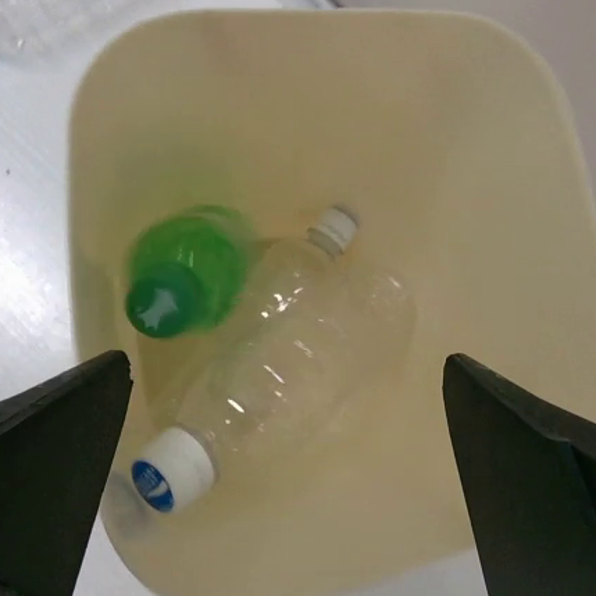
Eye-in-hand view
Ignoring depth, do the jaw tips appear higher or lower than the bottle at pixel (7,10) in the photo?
In the photo, the jaw tips appear lower than the bottle at pixel (7,10).
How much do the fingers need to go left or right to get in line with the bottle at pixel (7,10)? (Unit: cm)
Close to 23.7 cm left.
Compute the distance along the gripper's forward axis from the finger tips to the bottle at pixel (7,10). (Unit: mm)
Still 372 mm.
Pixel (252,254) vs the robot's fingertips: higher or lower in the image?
In the image, pixel (252,254) appears higher than the robot's fingertips.
